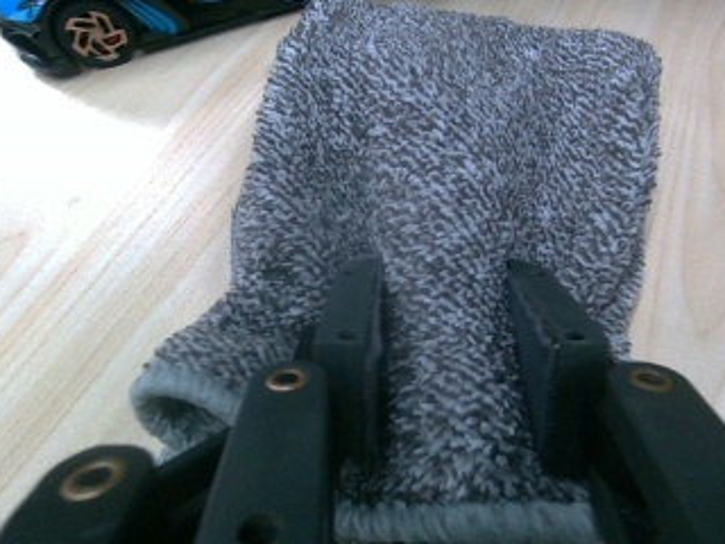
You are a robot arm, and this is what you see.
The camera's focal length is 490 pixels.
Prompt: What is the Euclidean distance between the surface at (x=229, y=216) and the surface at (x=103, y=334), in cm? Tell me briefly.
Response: Roughly 4.3 cm.

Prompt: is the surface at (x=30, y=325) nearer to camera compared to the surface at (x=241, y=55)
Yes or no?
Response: Yes.

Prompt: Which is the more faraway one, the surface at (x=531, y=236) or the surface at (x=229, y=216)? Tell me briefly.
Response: I think the surface at (x=229, y=216).

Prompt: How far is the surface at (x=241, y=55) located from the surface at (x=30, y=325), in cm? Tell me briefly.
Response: It's about 10.7 cm.

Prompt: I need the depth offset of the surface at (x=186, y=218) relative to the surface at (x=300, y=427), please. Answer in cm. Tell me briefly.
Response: The surface at (x=186, y=218) is 7.9 cm farther back.

